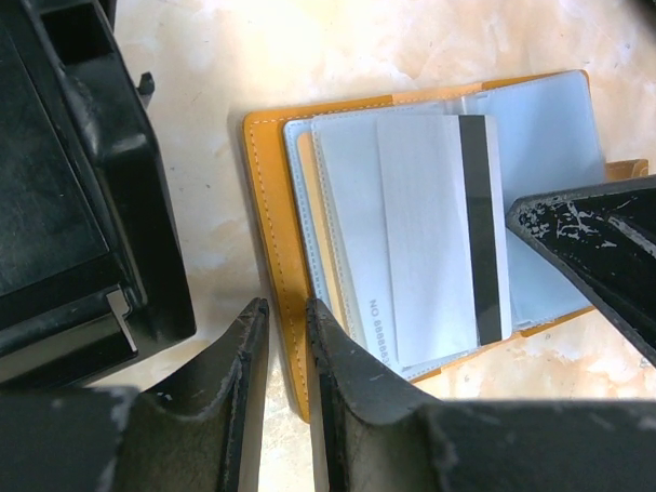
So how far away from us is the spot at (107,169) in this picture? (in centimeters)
6.3
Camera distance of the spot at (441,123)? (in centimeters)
17.2
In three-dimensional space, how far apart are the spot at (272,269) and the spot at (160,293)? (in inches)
2.3
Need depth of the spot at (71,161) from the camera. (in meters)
0.124
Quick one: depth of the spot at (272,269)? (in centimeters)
14.9
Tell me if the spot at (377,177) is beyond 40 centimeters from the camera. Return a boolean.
false
